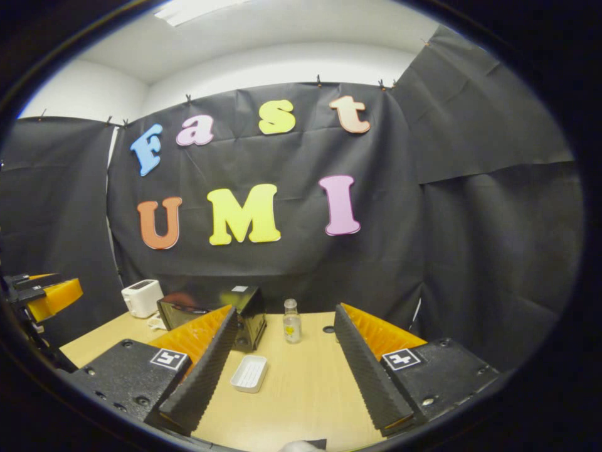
(1) The white food tray located at (249, 373) is how far from the camera? Write numbers in words.
Solution: thirty-nine centimetres
(2) Work out whether the small bottle located at (291, 321) or the spot at (352, 283) is the more distant one.
Solution: the spot at (352, 283)
(3) How far away from the viewer does the spot at (246, 201) sit? Write numbers in words.
Solution: ninety centimetres
(4) Give me the range from the camera to the spot at (447, 247). Write numbers in words.
Solution: sixty-eight centimetres
(5) Looking at this photo, what's the depth of the spot at (295, 360)? Write numbers in words.
Solution: forty-seven centimetres
